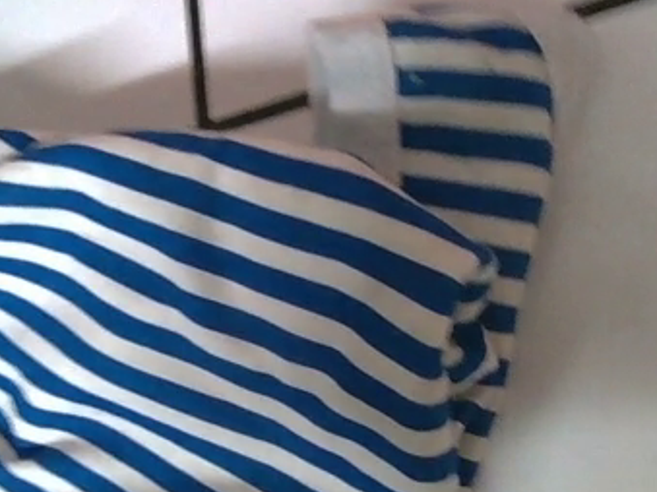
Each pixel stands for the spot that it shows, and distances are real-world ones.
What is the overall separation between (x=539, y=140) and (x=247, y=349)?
6.3 cm

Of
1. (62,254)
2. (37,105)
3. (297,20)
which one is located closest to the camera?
(62,254)

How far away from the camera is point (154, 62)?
0.615 feet

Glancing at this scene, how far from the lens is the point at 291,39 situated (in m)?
0.173

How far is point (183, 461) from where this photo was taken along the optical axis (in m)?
0.143

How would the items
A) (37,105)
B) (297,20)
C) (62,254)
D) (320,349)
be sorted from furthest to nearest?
1. (37,105)
2. (297,20)
3. (62,254)
4. (320,349)

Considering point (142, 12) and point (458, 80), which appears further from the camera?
point (142, 12)

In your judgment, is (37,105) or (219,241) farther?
(37,105)

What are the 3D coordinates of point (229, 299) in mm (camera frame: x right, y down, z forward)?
(-18, 10, 137)

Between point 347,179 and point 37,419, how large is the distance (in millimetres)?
87

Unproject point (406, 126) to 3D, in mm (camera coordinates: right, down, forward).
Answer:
(14, -21, 142)

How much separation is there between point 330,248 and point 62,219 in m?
0.057

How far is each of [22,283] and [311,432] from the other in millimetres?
71

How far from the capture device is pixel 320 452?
131 millimetres

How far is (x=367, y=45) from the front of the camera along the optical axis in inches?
5.74

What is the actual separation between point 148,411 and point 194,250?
0.034 meters

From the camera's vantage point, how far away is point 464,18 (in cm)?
14.5

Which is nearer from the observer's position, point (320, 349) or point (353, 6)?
point (320, 349)

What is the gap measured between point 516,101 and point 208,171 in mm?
56

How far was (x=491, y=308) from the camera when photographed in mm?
138

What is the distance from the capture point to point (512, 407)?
0.139 m

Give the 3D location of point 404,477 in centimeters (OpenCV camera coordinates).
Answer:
(1.3, 3.8, 12.5)

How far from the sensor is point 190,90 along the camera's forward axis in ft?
0.595
